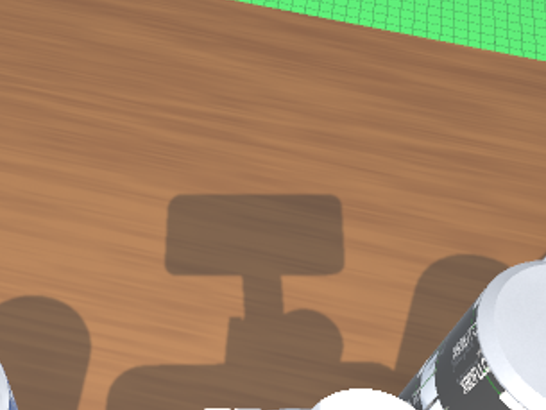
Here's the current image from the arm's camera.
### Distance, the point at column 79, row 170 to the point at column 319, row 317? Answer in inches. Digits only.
6.3

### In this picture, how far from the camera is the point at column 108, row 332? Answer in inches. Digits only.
14.0

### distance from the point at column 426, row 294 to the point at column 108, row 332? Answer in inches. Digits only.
6.8

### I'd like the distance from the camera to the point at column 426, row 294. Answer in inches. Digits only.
15.8

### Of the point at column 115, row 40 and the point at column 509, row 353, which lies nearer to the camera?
point at column 509, row 353

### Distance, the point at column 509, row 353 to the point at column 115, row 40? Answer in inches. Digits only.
13.4

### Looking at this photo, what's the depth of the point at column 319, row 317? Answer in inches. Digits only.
15.0

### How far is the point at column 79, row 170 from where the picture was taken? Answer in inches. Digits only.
16.3

